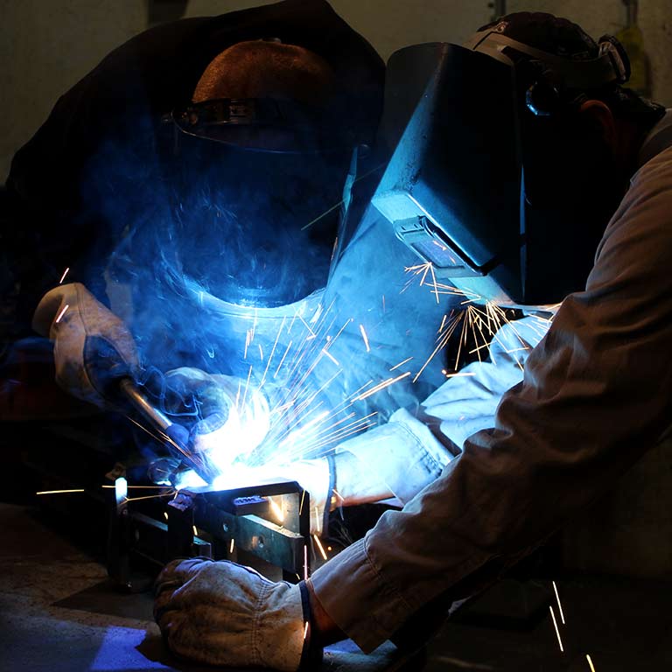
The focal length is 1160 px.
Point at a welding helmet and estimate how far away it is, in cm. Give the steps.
Location: (502, 157)
Opposite edges: (497, 302), (510, 16)
Span in the image = √((510 − 497)² + (302 − 16)²) = 286 px
Physical span ≈ 30.7 cm
Distance from the camera = focal length × physical span ÷ span in the image = 1160 × 30.7 ÷ 286 = 124.5 cm
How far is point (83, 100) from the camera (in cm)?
164.1
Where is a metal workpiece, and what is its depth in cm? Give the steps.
Location: (206, 528)
Opposite edges: (110, 530), (308, 525)
Span in the image = √((308 − 110)² + (530 − 525)²) = 198 px
Physical span ≈ 22.4 cm
Distance from the camera = focal length × physical span ÷ span in the image = 1160 × 22.4 ÷ 198 = 131.2 cm
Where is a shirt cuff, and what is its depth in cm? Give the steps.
Location: (362, 598)
Opposite edges: (332, 558), (388, 639)
Span in the image = √((388 − 332)² + (639 − 558)²) = 98 px
Physical span ≈ 9.5 cm
Distance from the camera = focal length × physical span ÷ span in the image = 1160 × 9.5 ÷ 98 = 112.4 cm
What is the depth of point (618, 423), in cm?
108.0
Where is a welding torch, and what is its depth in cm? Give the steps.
Location: (166, 430)
Opposite edges: (120, 380), (213, 480)
Span in the image = √((213 − 120)² + (480 − 380)²) = 137 px
Physical span ≈ 16.4 cm
Distance from the camera = focal length × physical span ÷ span in the image = 1160 × 16.4 ÷ 137 = 138.9 cm
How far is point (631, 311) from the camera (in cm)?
106.7
